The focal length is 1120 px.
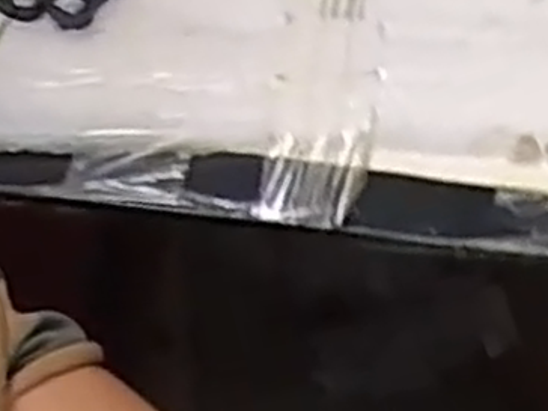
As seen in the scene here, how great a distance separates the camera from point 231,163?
438 millimetres

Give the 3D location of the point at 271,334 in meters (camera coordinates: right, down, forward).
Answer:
(-0.003, 0.145, 1.258)

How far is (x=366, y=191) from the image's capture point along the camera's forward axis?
43.0 centimetres

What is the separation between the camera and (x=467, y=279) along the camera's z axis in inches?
45.16

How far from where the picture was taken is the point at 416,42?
0.460 m

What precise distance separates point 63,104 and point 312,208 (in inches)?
4.36

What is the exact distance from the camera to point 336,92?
443 mm

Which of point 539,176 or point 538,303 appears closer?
point 539,176

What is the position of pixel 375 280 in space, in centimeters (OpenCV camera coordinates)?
(10.8, 8.0, 119.2)

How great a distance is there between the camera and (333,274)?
1.213m

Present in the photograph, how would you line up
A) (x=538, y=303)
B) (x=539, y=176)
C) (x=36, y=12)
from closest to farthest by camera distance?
(x=539, y=176) < (x=36, y=12) < (x=538, y=303)

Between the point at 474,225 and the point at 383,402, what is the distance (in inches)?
32.38

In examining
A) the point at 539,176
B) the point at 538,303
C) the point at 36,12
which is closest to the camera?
the point at 539,176

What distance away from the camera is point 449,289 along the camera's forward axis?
3.804 feet

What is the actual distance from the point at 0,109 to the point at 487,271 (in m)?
0.765

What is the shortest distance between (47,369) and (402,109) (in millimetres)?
172

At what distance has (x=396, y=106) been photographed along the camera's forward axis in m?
0.443

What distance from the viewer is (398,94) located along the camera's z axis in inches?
17.56

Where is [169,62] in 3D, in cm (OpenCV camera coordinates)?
(-4.3, -5.9, 45.9)

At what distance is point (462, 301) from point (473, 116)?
73.8 cm

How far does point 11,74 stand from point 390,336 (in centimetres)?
80.3

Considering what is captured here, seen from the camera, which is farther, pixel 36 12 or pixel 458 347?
pixel 458 347

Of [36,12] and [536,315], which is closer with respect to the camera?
[36,12]
